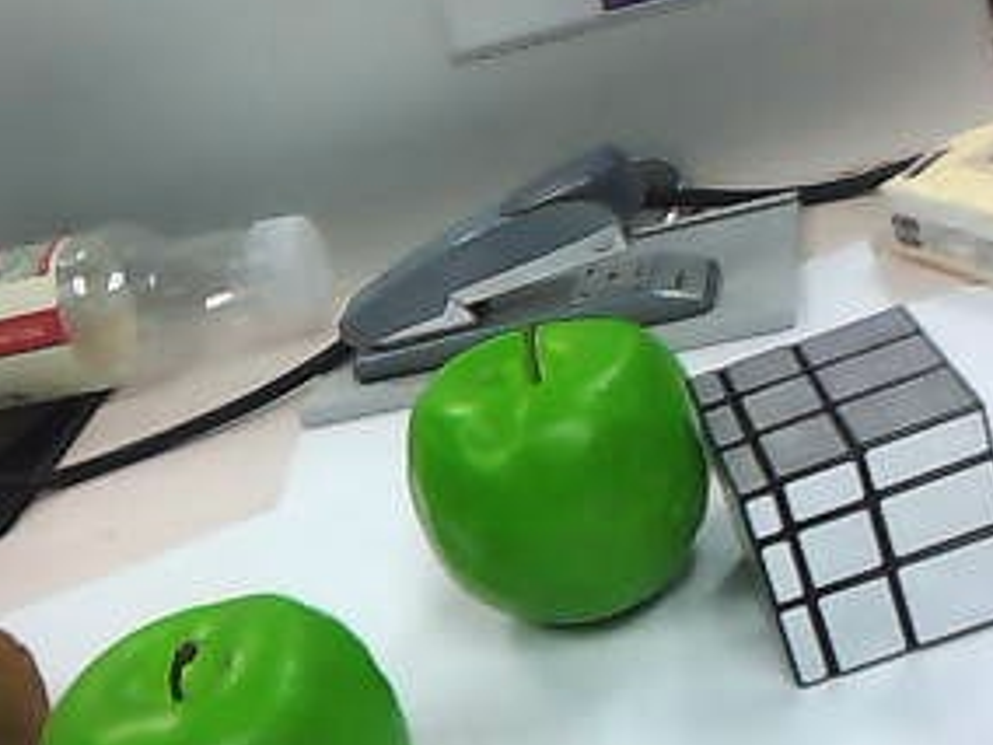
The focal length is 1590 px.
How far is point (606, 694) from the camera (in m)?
0.40
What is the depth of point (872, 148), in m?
0.60
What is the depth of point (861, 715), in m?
0.36
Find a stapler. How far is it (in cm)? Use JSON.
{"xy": [550, 253], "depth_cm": 54.7}
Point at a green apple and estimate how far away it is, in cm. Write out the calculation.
Position in the image: (557, 470)
Endpoints: (526, 328), (590, 619)
Apparent size = √((590 - 526)² + (619 - 328)²) = 298 px
Physical size ≈ 7.8 cm
Distance from the camera = focal length × physical size / apparent size = 1590 × 7.8 / 298 = 41.6 cm
